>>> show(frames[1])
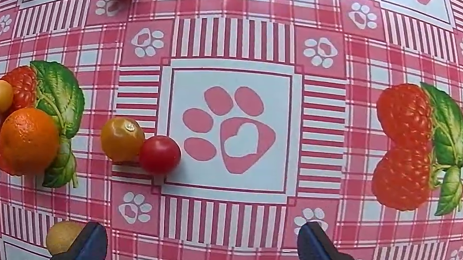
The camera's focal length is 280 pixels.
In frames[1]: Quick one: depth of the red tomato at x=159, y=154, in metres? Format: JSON {"estimate_m": 0.134}
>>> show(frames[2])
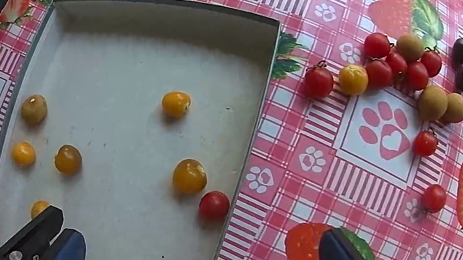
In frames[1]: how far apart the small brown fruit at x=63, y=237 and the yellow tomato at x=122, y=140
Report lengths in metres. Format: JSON {"estimate_m": 0.066}
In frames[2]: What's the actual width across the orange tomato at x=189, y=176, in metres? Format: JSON {"estimate_m": 0.024}
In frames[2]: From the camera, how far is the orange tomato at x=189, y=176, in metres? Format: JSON {"estimate_m": 0.190}
